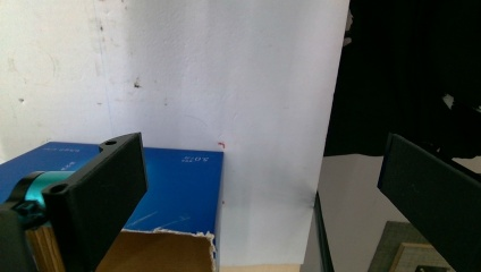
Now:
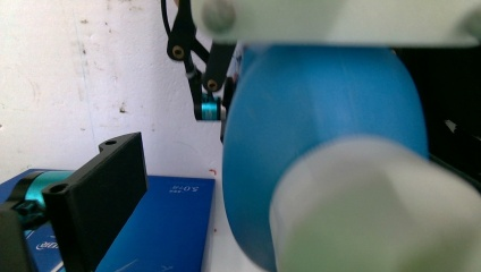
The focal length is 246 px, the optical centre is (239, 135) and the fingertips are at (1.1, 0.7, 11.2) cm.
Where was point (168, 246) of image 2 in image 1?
[184, 203]
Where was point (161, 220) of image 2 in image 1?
[176, 183]
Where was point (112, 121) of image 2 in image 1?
[127, 96]
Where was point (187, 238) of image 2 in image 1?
[201, 197]
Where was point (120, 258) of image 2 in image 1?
[142, 211]
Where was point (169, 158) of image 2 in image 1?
[180, 131]
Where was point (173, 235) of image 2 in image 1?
[187, 195]
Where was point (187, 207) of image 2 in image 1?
[199, 174]
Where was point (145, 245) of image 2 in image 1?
[163, 202]
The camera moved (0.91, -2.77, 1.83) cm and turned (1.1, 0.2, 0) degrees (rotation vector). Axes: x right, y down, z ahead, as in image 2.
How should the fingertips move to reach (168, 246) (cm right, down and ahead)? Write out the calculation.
In image 1: (184, 203)
Lens distortion: small
Corrected for the turn = (184, 203) rotated by (-1.1, -0.2, 0) degrees = (183, 208)
Shift in y = 208 - 246 = -38 px
Pixels from centre = 208 - 135 = 73 px
Depth = (focal length * move down - pixels from centre * move ahead) / shift = (246 * (-2.77) - 73 * 1.83) / (-38) = (-681.42 - 133.59) / (-38) = -815.01 / (-38) = 21.4 cm
Right of the camera = (x - centre x) * depth / focal length = (168 - 239) * 21.4 / 246 = -6.2 cm
Down from the camera = (y - centre y) * depth / focal length = (246 - 135) * 21.4 / 246 = 9.7 cm
Offset = (right, down, depth) - fingertips = (-6.2, 9.7, 21.4) - (1.1, 0.7, 11.2) = (-7.3, 9.0, 10.2) cm
Would the fingertips close on that exact spot? no
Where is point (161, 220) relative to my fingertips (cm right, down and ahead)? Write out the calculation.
In image 1: (176, 183)
Lens distortion: small
Corrected for the turn = (176, 183) rotated by (-1.1, -0.2, 0) degrees = (175, 188)
Shift in y = 188 - 220 = -32 px
Pixels from centre = 188 - 135 = 53 px
Depth = (focal length * move down - pixels from centre * move ahead) / shift = (246 * (-2.77) - 53 * 1.83) / (-32) = (-681.42 - 96.99) / (-32) = -778.41 / (-32) = 24.3 cm
Right of the camera = (x - centre x) * depth / focal length = (161 - 239) * 24.3 / 246 = -7.7 cm
Down from the camera = (y - centre y) * depth / focal length = (220 - 135) * 24.3 / 246 = 8.4 cm
Offset = (right, down, depth) - fingertips = (-7.7, 8.4, 24.3) - (1.1, 0.7, 11.2) = (-8.8, 7.7, 13.1) cm
Would the fingertips close on that exact spot? no
